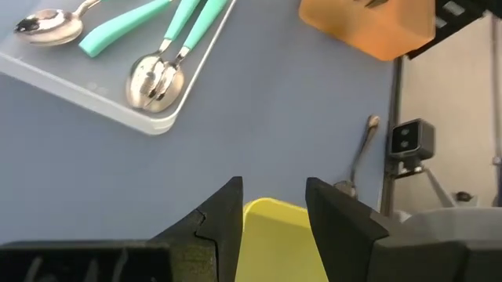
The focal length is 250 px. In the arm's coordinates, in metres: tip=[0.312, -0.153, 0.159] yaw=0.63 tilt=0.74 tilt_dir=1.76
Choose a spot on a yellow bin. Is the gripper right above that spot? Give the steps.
Yellow bin: at (278, 236)
Going straight down, the gripper lands at: (205, 208)
Gap right in the picture: about 0.079 m
Gap up in the picture: about -0.029 m
Picture right, in the arm's axes = (cos(yaw), sin(yaw)) = (cos(0.63), sin(0.63)) = (0.808, 0.589)
Picture up, in the arm's axes = (-sin(yaw), cos(yaw)) = (-0.589, 0.808)
Move = gap right * picture right + gap up * picture up = 0.079 * (0.808, 0.589) + (-0.029) * (-0.589, 0.808) = (0.081, 0.023) m
Goal = tip + move = (0.312, -0.153) + (0.081, 0.023) = (0.393, -0.130) m
Distance to move = sqrt(0.081^2 + 0.023^2) = 0.084 m
Lined up (within 0.02 m)? 0.084 >= 0.02, so no
